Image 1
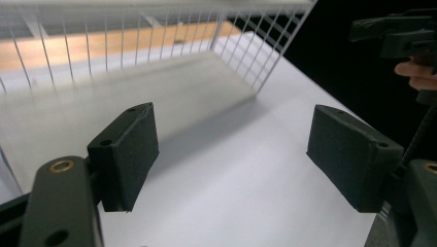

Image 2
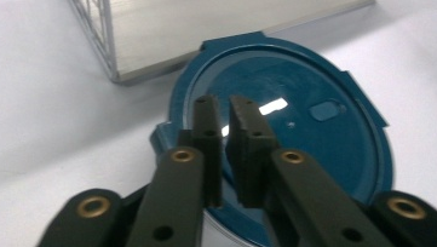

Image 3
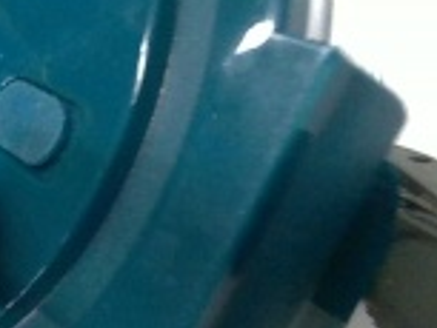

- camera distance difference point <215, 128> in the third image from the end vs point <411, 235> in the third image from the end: 31.1 cm.
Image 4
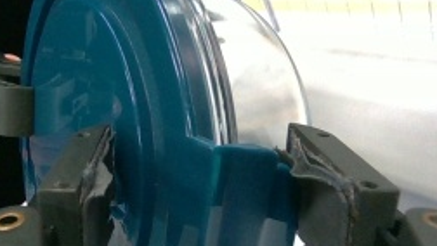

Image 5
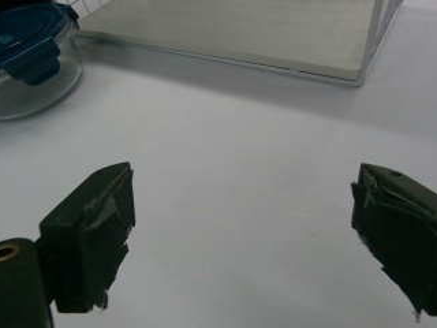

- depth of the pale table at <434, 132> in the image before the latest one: 33.0 cm.
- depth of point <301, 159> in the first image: 40.0 cm.
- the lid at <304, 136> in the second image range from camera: 16.6 cm.
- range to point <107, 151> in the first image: 6.9 cm.
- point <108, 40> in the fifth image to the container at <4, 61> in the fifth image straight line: 15.7 cm.
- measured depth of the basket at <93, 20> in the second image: 22.9 cm.
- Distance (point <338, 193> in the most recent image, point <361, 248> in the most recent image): 3.8 cm.
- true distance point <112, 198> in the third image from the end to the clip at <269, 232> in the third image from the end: 2.0 cm.
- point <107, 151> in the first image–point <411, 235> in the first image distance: 9.3 cm.
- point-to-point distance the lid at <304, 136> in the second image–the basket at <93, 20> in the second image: 20.4 cm.
